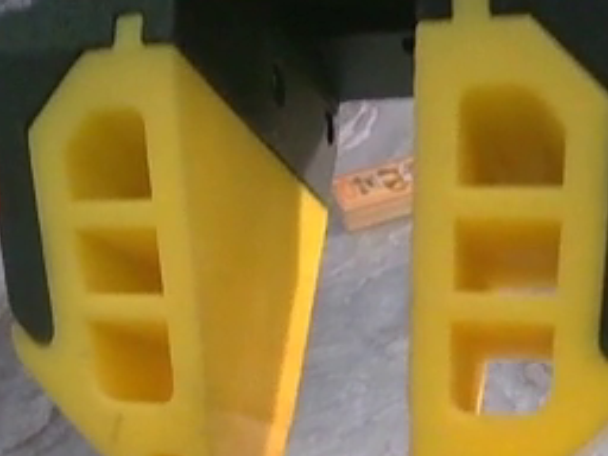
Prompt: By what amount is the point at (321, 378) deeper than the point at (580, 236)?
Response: ~28.0 centimetres

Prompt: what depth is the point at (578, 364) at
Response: ~9.4 centimetres

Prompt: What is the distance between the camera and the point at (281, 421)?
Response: ~13.0 centimetres

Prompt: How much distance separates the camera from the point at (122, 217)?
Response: ~10.8 centimetres

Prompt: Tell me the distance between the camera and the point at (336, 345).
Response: ~38.7 centimetres

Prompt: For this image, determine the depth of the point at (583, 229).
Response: ~9.3 centimetres

